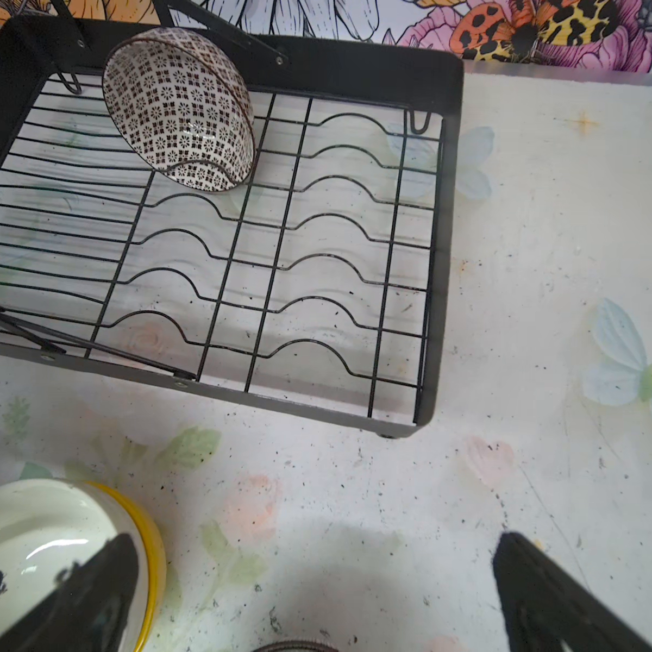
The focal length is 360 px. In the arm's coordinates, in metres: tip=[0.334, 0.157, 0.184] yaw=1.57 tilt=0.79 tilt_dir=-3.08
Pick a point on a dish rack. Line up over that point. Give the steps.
Dish rack: pixel (263, 295)
Where the gripper would land: (328, 503)
Gap right in the image ≈ -0.052 m
Gap up in the image ≈ 0.151 m
Image right, in the arm's axes = (cos(yaw), sin(yaw)) = (cos(1.57), sin(1.57)) = (0.001, 1.000)
Image up, in the arm's axes = (-sin(yaw), cos(yaw)) = (-1.000, 0.001)
Move = gap right × image right + gap up × image up = -0.052 × (0.001, 1.000) + 0.151 × (-1.000, 0.001) = (-0.151, -0.052) m
Goal = tip + move = (0.334, 0.157) + (-0.151, -0.052) = (0.183, 0.105) m
Length of the move = √((-0.151)² + (-0.052)²) = 0.160 m
Already lined up (within 0.02 m)? 0.160 ≥ 0.02, so no
